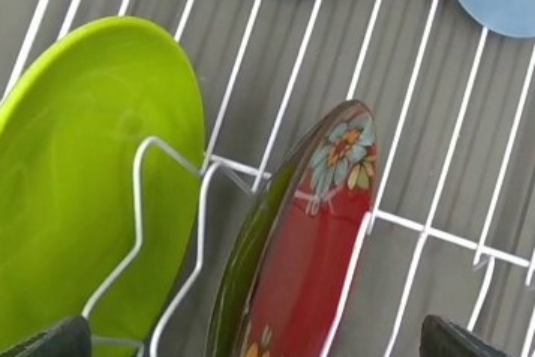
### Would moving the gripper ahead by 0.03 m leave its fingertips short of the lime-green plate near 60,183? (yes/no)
Yes

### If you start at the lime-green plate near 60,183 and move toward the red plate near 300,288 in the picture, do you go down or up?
Down

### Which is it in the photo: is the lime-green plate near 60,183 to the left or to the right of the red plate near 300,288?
Left

